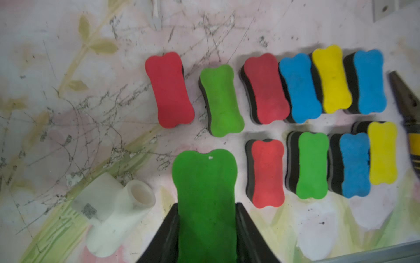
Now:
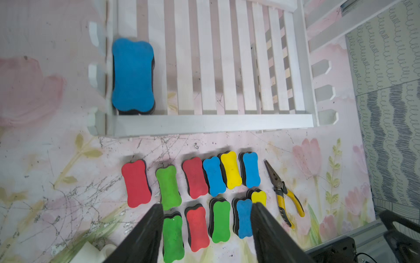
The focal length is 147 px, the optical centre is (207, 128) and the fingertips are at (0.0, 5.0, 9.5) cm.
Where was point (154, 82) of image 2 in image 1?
out of view
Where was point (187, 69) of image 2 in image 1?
out of view
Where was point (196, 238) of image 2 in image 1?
[264, 188]
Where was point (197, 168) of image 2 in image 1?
[270, 73]
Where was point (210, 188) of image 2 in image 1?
[294, 109]
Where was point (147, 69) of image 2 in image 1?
out of view
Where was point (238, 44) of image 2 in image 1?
out of view
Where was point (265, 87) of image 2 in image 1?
out of view
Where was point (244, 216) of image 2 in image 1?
[354, 162]
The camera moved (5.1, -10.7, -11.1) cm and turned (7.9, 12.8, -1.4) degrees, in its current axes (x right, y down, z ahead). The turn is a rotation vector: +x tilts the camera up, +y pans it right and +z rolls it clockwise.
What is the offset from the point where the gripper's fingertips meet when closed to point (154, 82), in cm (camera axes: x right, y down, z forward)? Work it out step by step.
Same point in image 1: out of view, so can't triangulate
Depth by eye ≈ 17.0 cm
Right of the camera ≈ -6.1 cm
Down from the camera ≈ -4.9 cm
From the fingertips = (right, down, depth) - fingertips = (-6.1, -4.9, 17.0) - (0.0, 5.0, 9.5) = (-6.1, -9.9, 7.5) cm
Would closing now pinch that exact spot? no
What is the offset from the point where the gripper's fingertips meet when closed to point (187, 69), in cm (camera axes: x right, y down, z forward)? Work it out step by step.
Same point in image 1: out of view, so can't triangulate
Depth by eye ≈ 18.4 cm
Right of the camera ≈ -2.4 cm
Down from the camera ≈ -6.9 cm
From the fingertips = (right, down, depth) - fingertips = (-2.4, -6.9, 18.4) - (0.0, 5.0, 9.5) = (-2.4, -11.9, 8.9) cm
Would closing now pinch that exact spot? no
